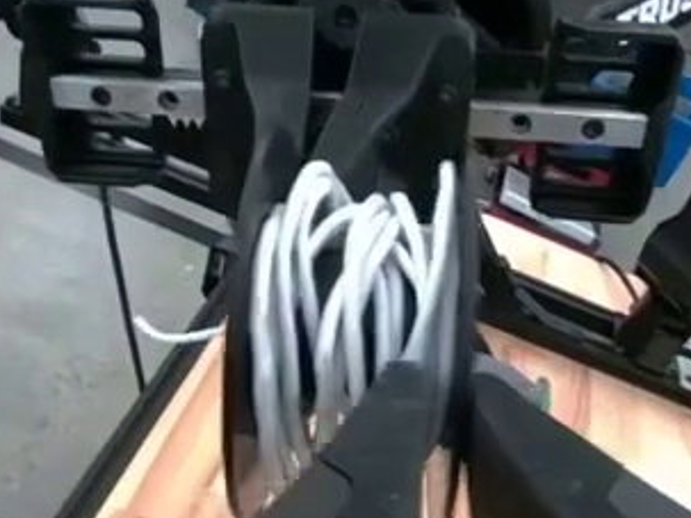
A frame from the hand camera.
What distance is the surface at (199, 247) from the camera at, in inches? The surface at (199, 247) sits about 70.7 in away.
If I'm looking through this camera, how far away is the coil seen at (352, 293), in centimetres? 11.3 cm from the camera.
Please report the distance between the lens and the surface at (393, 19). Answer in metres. Roughly 0.190 m from the viewpoint.
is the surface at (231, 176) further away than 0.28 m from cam no
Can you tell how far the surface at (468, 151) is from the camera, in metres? 0.207 m, roughly.
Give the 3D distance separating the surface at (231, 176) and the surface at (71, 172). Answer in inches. Estimated: 2.5 in.
